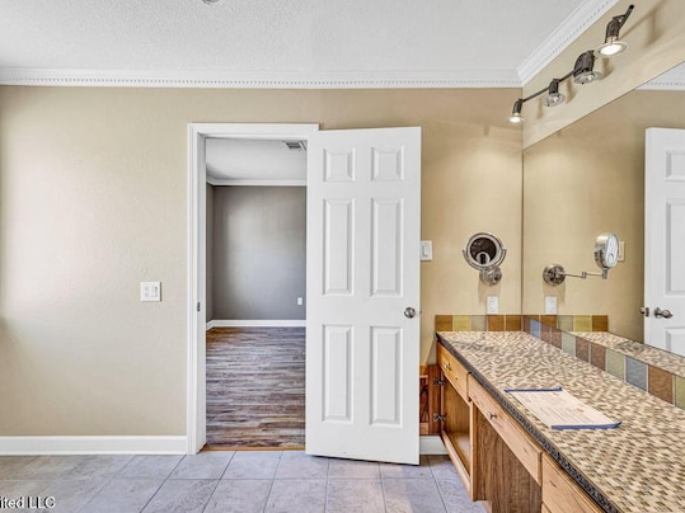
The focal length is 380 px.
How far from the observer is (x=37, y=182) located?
249 cm

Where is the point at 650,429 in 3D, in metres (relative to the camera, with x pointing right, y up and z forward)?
(0.94, -0.53, 1.16)

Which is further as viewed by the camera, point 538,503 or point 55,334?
point 55,334

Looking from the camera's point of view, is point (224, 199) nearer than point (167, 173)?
No

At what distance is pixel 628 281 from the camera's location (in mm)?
1536

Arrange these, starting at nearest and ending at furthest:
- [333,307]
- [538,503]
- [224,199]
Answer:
[538,503] < [333,307] < [224,199]

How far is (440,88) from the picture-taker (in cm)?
247

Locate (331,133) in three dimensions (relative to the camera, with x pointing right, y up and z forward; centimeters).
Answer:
(-7, 76, 237)

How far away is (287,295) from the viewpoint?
21.8ft

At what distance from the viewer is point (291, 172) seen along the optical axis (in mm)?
5835

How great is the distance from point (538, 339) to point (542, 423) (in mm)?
1162

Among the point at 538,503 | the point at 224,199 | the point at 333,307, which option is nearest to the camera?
the point at 538,503

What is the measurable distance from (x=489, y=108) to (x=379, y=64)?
2.55ft

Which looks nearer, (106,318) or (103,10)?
(103,10)

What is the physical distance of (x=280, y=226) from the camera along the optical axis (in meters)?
6.62

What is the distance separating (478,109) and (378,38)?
838 mm

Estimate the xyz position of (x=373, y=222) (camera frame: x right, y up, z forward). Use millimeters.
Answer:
(187, 206, 2329)

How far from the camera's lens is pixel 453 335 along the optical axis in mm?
2375

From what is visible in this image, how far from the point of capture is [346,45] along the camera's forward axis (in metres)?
2.13

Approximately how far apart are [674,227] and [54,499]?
3.12 metres

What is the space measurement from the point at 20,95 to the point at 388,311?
2.71 m

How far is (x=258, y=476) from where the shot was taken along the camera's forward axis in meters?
2.24

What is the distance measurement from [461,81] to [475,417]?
6.57 feet
